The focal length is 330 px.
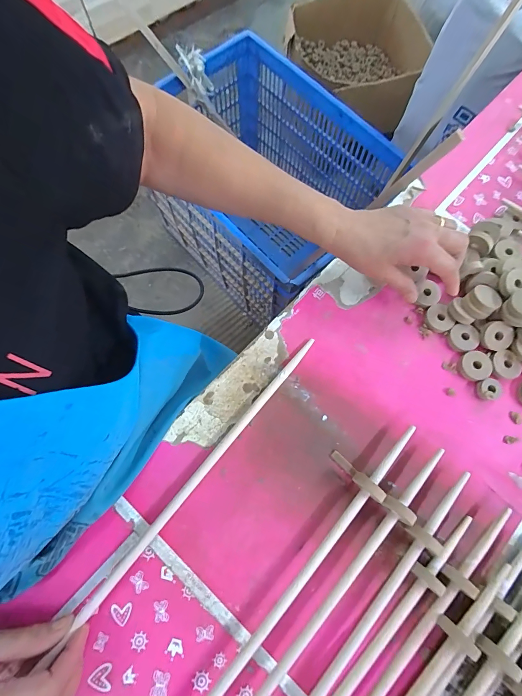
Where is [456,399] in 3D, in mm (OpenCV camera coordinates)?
(228, 61, 380)

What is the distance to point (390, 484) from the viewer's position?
0.353 m

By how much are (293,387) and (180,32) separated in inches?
68.28

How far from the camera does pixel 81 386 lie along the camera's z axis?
20.9cm

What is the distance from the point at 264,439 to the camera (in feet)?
1.205

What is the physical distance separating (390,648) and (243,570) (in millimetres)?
159

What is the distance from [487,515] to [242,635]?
28.1 centimetres

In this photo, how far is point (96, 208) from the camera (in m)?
0.251

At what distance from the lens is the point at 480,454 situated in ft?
1.194

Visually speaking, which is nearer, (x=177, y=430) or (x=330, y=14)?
(x=177, y=430)

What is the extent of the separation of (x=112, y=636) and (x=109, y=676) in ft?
0.103

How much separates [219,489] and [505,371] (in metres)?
0.355

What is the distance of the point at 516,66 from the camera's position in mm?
586

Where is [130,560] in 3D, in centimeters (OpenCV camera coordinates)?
(-12.9, 21.1, 32.2)

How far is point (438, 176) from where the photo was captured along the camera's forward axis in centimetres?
47.0

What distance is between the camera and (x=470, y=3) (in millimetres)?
602

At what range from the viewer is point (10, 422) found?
0.174 m

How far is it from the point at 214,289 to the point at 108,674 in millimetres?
971

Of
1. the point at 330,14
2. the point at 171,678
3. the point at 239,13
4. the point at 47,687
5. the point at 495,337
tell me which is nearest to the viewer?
the point at 47,687

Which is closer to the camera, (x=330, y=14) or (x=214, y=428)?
(x=214, y=428)

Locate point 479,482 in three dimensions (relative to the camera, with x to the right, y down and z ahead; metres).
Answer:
(0.241, 0.148, 0.357)

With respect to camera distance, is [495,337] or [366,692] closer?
[366,692]

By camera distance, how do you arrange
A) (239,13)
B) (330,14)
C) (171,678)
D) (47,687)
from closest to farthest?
1. (47,687)
2. (171,678)
3. (330,14)
4. (239,13)
